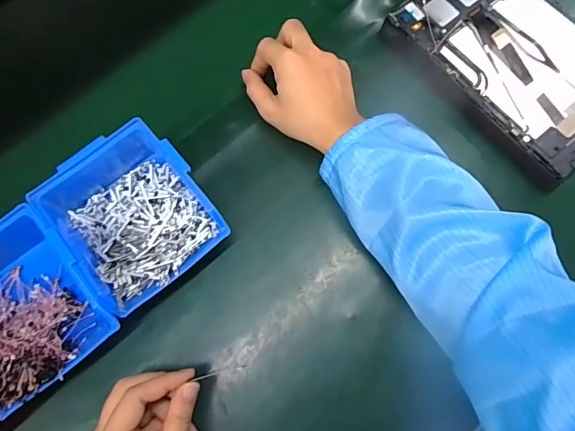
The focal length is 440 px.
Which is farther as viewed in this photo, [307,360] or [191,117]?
[191,117]

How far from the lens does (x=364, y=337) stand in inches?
15.94

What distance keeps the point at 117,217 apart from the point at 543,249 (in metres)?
0.374

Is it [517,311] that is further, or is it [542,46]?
[542,46]

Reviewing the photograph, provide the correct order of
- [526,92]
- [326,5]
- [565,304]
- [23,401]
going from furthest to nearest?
[326,5], [526,92], [23,401], [565,304]

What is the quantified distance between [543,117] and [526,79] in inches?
1.73

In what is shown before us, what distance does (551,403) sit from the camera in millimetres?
274

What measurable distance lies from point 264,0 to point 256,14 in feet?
0.062

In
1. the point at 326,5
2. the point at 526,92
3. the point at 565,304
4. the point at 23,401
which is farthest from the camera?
the point at 326,5

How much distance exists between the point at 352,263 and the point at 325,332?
0.070 meters

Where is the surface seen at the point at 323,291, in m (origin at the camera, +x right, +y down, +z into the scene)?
(0.034, 0.072, 0.418)

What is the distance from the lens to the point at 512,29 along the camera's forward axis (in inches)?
17.79

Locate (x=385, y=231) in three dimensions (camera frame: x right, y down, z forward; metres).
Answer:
(0.086, 0.014, 0.383)

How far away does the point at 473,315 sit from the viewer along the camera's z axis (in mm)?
340

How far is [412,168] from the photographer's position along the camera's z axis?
376 mm

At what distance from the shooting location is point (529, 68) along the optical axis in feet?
1.441

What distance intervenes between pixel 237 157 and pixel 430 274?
221 mm

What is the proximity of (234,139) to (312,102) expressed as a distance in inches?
3.75

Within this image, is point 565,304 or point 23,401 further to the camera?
point 23,401

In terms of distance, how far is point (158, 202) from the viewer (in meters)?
0.417

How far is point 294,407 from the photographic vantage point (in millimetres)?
392

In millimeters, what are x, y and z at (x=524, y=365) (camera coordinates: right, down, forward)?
(161, 102, 296)

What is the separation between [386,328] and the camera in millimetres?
405
